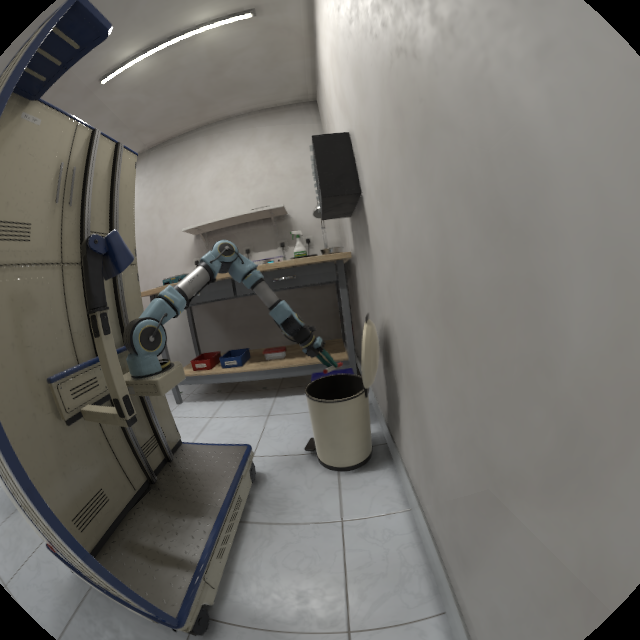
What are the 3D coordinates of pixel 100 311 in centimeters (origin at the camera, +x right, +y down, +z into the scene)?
(-41.7, -1.6, 34.6)

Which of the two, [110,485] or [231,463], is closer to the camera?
[110,485]

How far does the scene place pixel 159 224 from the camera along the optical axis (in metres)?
2.017

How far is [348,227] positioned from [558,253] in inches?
56.21

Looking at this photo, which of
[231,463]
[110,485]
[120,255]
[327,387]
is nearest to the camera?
[120,255]

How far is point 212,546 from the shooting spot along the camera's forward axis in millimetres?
415

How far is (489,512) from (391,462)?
2.388 ft

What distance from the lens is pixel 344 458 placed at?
0.874 meters

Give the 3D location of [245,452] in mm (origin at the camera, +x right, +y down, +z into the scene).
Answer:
(-290, 515, 848)

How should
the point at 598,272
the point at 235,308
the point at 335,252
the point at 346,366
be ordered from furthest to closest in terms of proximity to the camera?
the point at 235,308 > the point at 346,366 > the point at 335,252 > the point at 598,272

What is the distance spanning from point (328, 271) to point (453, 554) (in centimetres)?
144.4

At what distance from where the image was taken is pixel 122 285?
2.171ft

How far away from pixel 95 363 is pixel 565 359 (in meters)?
0.909

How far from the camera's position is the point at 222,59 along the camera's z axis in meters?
1.024

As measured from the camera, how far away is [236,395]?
1779 mm

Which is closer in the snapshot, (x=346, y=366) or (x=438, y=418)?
(x=438, y=418)

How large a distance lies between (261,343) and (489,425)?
2.072 metres

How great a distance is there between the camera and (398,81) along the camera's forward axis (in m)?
0.307

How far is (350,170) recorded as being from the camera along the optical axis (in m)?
0.869

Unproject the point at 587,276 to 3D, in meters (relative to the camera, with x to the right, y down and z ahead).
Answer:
(0.202, -0.033, 0.108)

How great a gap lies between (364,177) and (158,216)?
2.224 metres

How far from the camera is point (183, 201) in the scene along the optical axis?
6.504 ft

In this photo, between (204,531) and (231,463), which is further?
(231,463)
